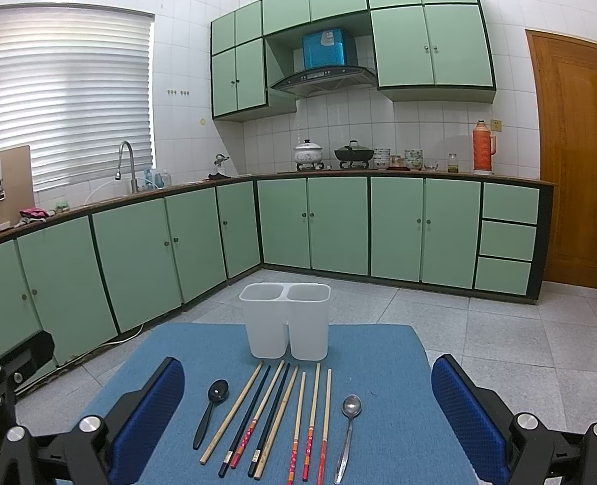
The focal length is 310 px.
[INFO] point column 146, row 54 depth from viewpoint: 1.90 m
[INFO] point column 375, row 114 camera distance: 2.30 m
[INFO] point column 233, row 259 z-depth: 2.26 m
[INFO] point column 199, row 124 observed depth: 2.51 m
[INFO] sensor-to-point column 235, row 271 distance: 2.29 m
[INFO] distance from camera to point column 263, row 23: 2.09 m
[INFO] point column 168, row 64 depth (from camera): 2.10 m
